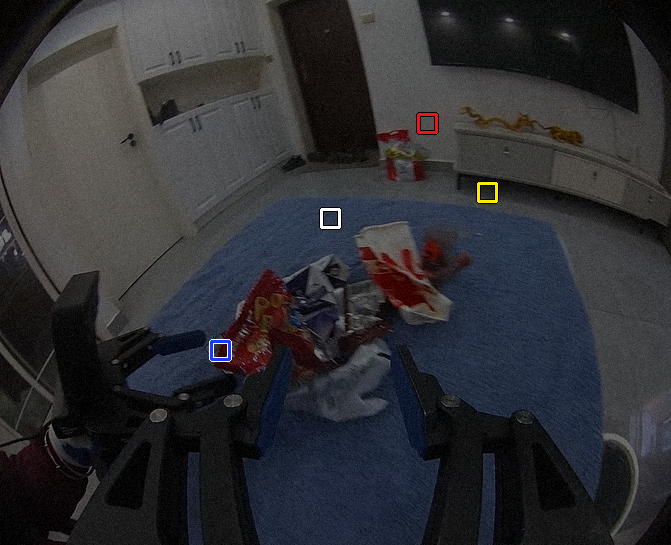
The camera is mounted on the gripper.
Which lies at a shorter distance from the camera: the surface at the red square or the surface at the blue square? The surface at the blue square
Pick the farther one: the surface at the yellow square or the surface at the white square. The surface at the yellow square
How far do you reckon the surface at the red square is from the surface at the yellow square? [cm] Roughly 62.9 cm
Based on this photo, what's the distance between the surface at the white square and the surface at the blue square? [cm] Roughly 32.0 cm
